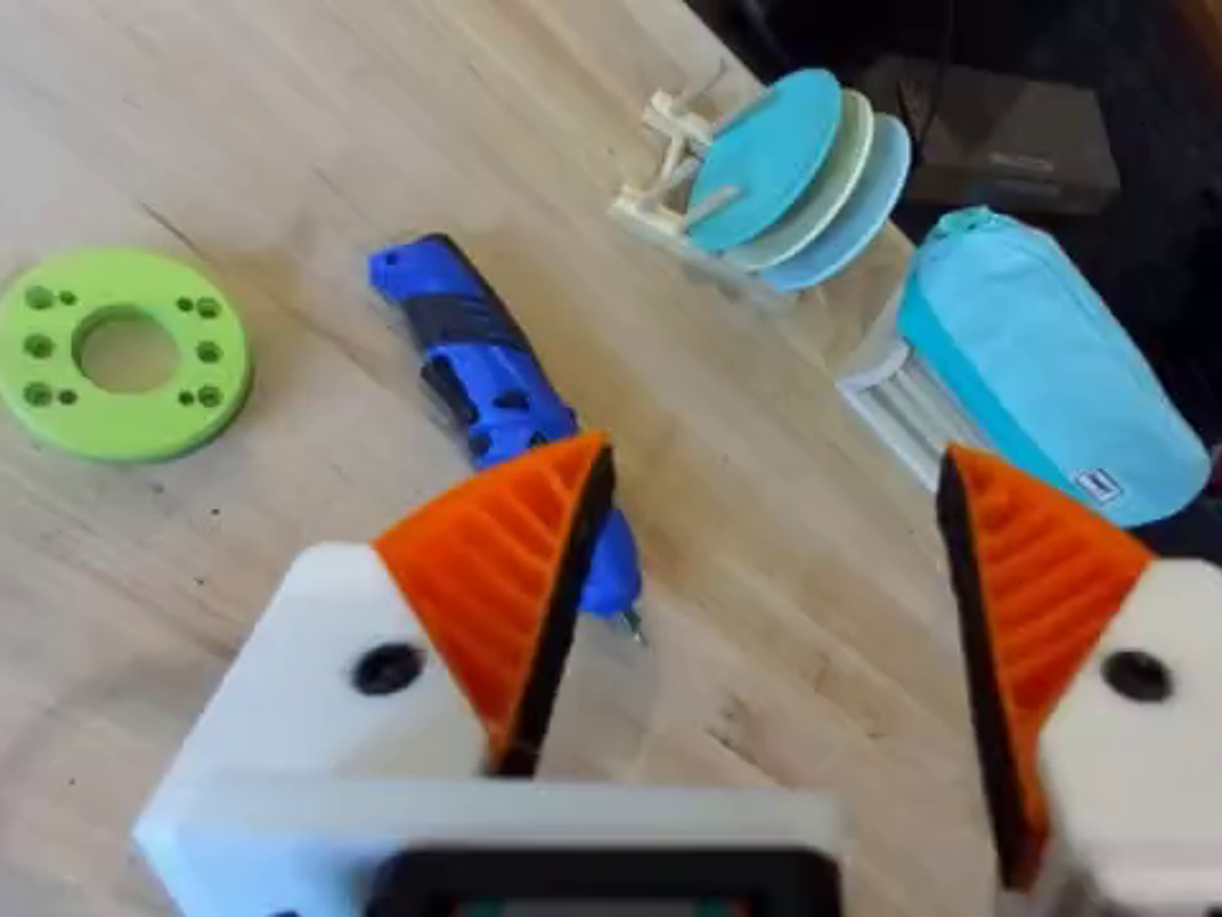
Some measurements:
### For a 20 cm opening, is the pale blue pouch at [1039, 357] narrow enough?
yes

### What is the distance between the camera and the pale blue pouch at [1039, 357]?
0.54 m

